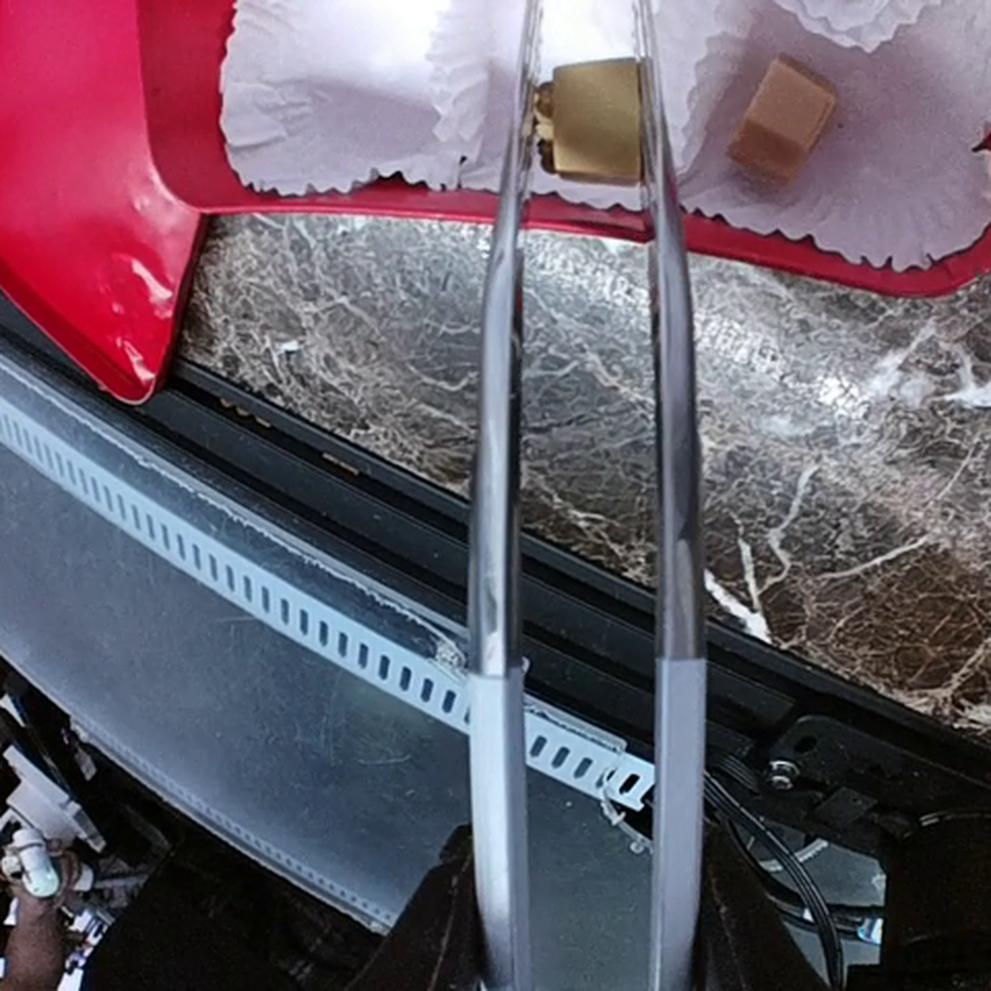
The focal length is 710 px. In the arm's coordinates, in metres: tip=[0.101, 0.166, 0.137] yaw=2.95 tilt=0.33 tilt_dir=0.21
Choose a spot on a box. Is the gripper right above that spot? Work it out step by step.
Box: pixel (69, 186)
Spot straight below the gripper: (723, 444)
Offset right in the image ≈ -0.258 m
Offset up in the image ≈ 0.085 m
Image right, in the arm's axes = (cos(yaw), sin(yaw)) = (cos(2.95), sin(2.95)) = (-0.982, 0.190)
Image up, in the arm's axes = (-sin(yaw), cos(yaw)) = (-0.190, -0.982)
Move = offset right × image right + offset up × image up = -0.258 × (-0.982, 0.190) + 0.085 × (-0.190, -0.982) = (0.237, -0.132) m
Target = tip + move = (0.101, 0.166) + (0.237, -0.132) = (0.338, 0.034) m
Length of the move = √(0.237² + (-0.132)²) = 0.271 m
Lined up (within 0.02 m)? 0.271 ≥ 0.02, so no
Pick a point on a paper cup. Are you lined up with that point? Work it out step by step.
Paper cup: pixel (358, 93)
Spot straight below the gripper: (723, 444)
Offset right in the image ≈ -0.102 m
Offset up in the image ≈ 0.097 m
Image right, in the arm's axes = (cos(yaw), sin(yaw)) = (cos(2.95), sin(2.95)) = (-0.982, 0.190)
Image up, in the arm's axes = (-sin(yaw), cos(yaw)) = (-0.190, -0.982)
Move = offset right × image right + offset up × image up = -0.102 × (-0.982, 0.190) + 0.097 × (-0.190, -0.982) = (0.082, -0.115) m
Target = tip + move = (0.101, 0.166) + (0.082, -0.115) = (0.183, 0.051) m
Length of the move = √(0.082² + (-0.115)²) = 0.141 m
Lined up (within 0.02 m)? 0.141 ≥ 0.02, so no
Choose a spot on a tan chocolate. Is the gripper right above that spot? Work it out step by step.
Tan chocolate: pixel (595, 120)
Spot straight below the gripper: (723, 444)
Offset right in the image ≈ -0.024 m
Offset up in the image ≈ 0.088 m
Image right, in the arm's axes = (cos(yaw), sin(yaw)) = (cos(2.95), sin(2.95)) = (-0.982, 0.190)
Image up, in the arm's axes = (-sin(yaw), cos(yaw)) = (-0.190, -0.982)
Move = offset right × image right + offset up × image up = -0.024 × (-0.982, 0.190) + 0.088 × (-0.190, -0.982) = (0.007, -0.091) m
Target = tip + move = (0.101, 0.166) + (0.007, -0.091) = (0.108, 0.075) m
Length of the move = √(0.007² + (-0.091)²) = 0.091 m
Lined up (within 0.02 m)? 0.091 ≥ 0.02, so no
